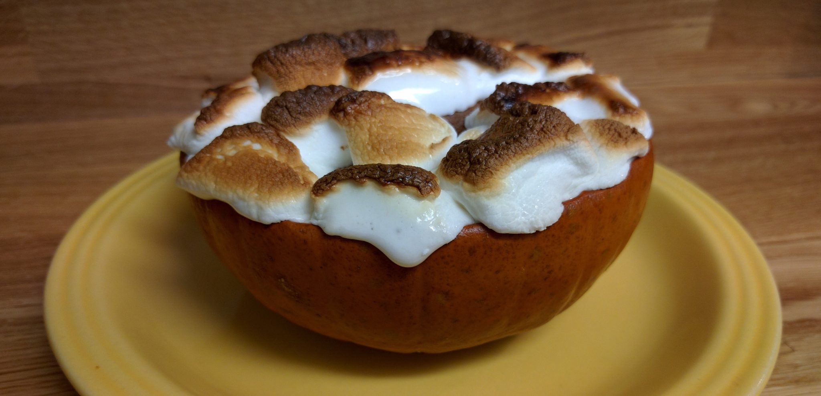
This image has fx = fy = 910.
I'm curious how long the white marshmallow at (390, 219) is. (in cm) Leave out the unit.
4.7
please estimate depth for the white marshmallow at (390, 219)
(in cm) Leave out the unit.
27.1
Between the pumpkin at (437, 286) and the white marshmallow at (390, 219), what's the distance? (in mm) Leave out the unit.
30
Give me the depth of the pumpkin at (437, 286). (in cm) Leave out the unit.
28.5
